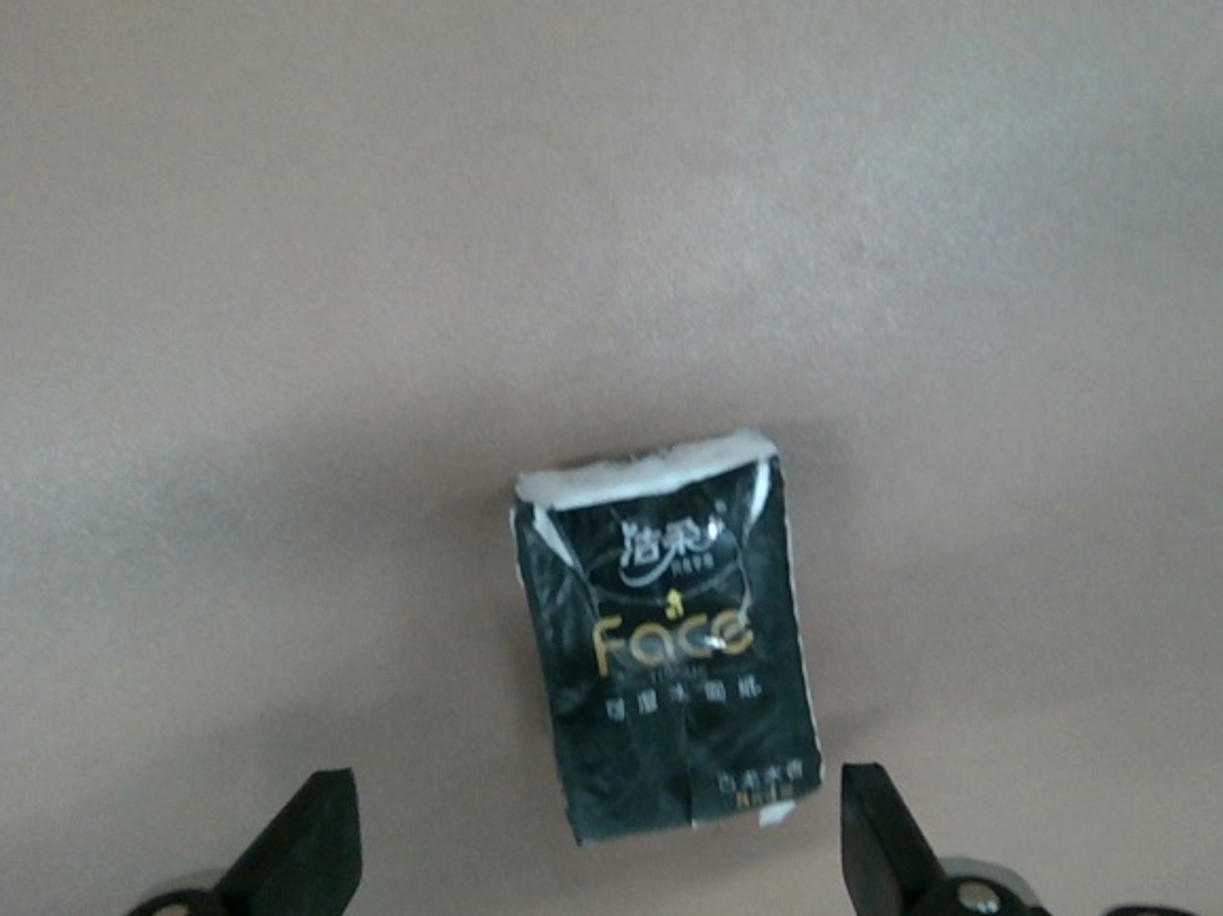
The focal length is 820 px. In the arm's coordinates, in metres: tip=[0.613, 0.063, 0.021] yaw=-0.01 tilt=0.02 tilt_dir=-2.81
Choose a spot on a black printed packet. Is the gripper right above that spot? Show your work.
Black printed packet: at (652, 555)
Where the gripper would land: (600, 781)
Offset right in the picture: about 0.011 m
Offset up in the picture: about 0.048 m
Picture right, in the arm's axes = (cos(yaw), sin(yaw)) = (cos(-0.01), sin(-0.01)) = (1.000, -0.010)
Picture up, in the arm's axes = (-sin(yaw), cos(yaw)) = (0.010, 1.000)
Move = offset right * picture right + offset up * picture up = 0.011 * (1.000, -0.010) + 0.048 * (0.010, 1.000) = (0.011, 0.048) m
Target = tip + move = (0.613, 0.063) + (0.011, 0.048) = (0.624, 0.111) m
Distance to move = sqrt(0.011^2 + 0.048^2) = 0.049 m
Lined up (within 0.02 m)? 0.049 >= 0.02, so no
